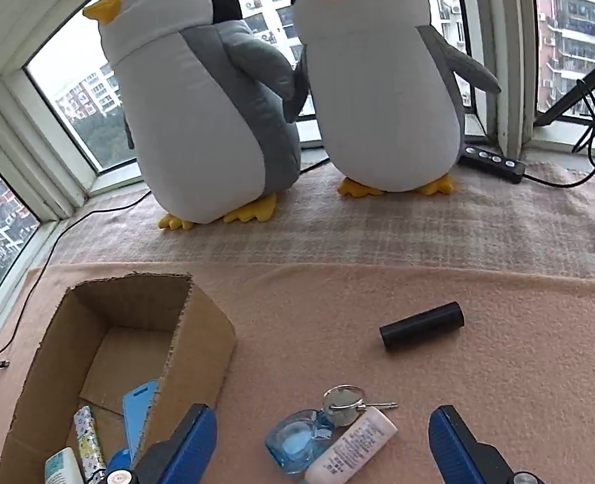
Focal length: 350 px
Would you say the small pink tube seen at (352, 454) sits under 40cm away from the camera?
yes
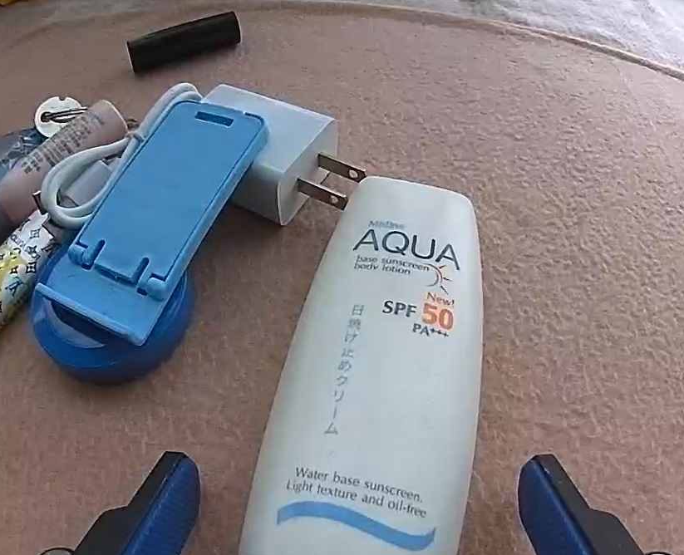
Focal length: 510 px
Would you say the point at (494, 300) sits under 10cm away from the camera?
no
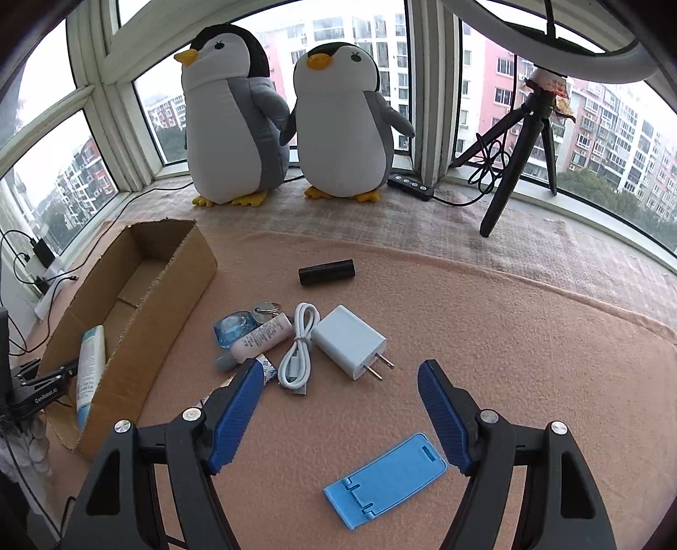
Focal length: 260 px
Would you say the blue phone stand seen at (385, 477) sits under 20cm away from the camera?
yes
